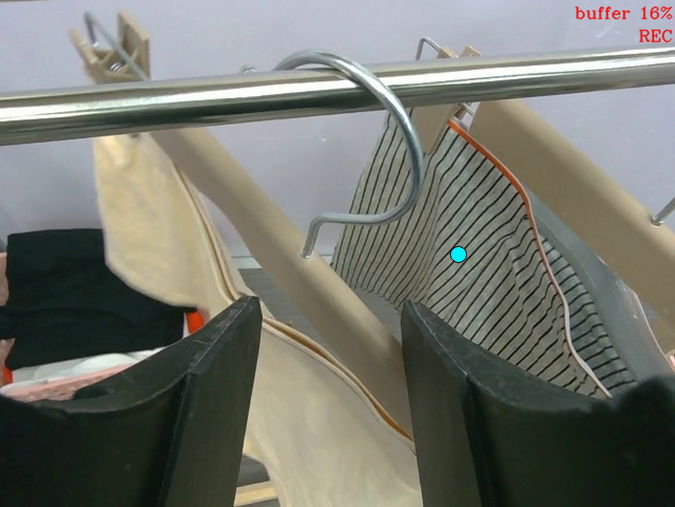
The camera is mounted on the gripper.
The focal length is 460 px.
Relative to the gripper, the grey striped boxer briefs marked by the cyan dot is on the right.
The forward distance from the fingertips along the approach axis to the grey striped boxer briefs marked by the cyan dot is 7.9 centimetres.
